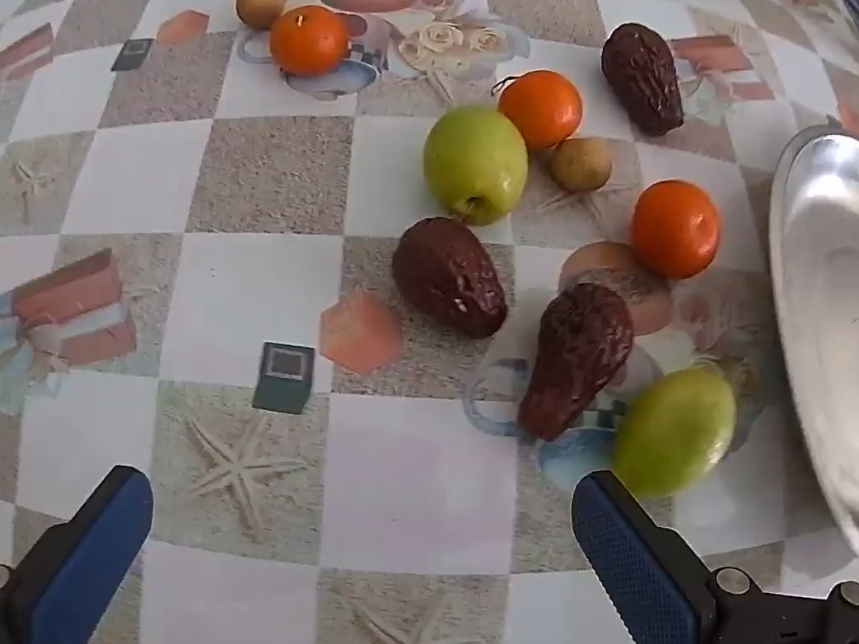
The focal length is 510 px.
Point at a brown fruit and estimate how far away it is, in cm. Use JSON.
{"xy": [442, 268], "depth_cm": 16.3}
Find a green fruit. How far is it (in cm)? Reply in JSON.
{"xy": [676, 431], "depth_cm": 13.8}
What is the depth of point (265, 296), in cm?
19.4
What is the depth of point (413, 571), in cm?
16.1
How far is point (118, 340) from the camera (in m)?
0.191
